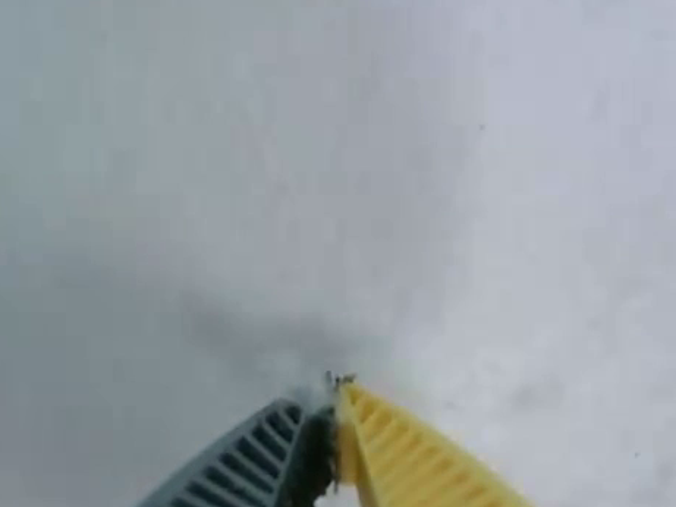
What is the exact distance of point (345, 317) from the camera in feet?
0.418

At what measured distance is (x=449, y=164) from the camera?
0.402ft

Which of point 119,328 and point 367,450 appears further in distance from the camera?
point 119,328

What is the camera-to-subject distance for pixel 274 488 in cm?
9.7

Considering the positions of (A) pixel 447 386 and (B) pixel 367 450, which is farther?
(A) pixel 447 386

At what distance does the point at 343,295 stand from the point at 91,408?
0.178ft

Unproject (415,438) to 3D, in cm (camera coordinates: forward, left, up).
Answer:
(10.8, -1.3, -3.1)

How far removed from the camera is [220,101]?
0.123 metres

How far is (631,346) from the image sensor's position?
126 millimetres

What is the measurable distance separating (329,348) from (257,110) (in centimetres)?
4.7

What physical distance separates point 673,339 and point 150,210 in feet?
0.338

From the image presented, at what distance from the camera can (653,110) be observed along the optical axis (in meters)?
0.120

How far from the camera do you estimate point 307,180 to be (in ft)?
0.407

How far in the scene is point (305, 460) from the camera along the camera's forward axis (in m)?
0.108

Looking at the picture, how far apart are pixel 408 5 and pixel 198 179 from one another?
50mm

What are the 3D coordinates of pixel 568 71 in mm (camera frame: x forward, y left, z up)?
(119, -42, 33)

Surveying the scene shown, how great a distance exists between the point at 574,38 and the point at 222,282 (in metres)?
0.079

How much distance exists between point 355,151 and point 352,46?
1.9 centimetres

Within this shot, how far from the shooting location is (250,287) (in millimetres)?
127

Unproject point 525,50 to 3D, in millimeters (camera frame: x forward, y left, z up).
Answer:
(119, -34, 37)
